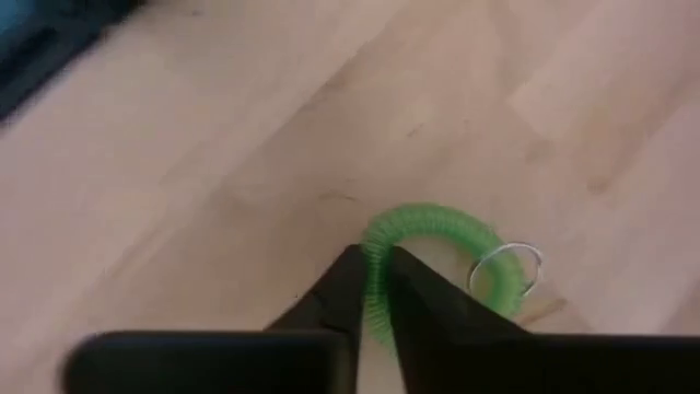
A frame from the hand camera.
Operator: What distance separates the green coil @ [376, 246] from the surface at [470, 147]?
(a) 9 cm (b) 20 cm (c) 42 cm (d) 4 cm
Robot: d
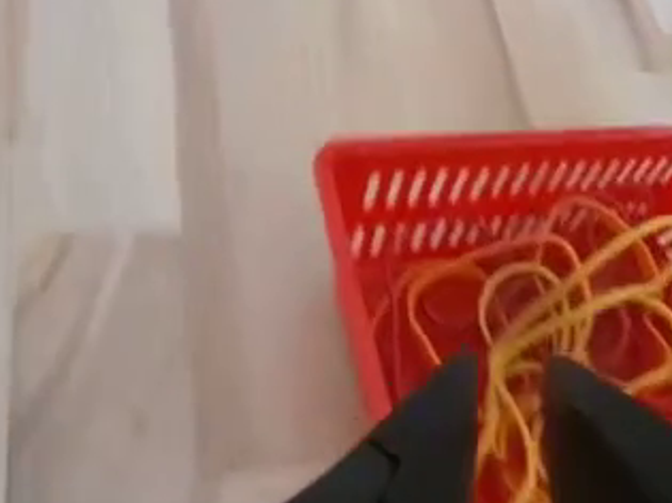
Operator: What distance separates the surface at [566, 99] from the surface at [158, 207]?
(a) 53 cm (b) 17 cm (c) 25 cm (d) 37 cm
Robot: b
